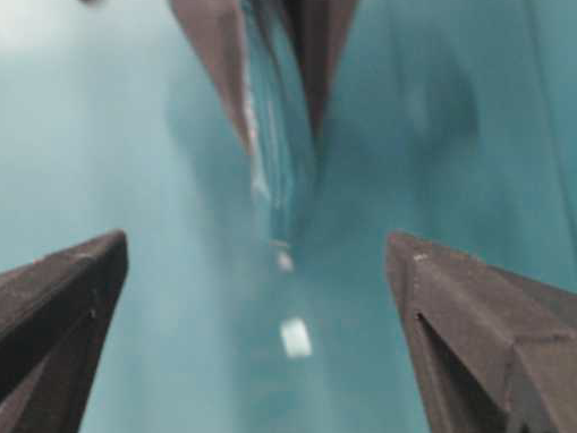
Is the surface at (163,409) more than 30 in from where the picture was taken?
nope
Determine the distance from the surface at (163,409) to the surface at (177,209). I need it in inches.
Somewhere around 4.0 in.
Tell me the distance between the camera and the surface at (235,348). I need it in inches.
The depth is 14.6 in.
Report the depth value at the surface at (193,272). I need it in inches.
Somewhere near 14.7 in.
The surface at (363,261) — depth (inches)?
Close to 15.1 in.
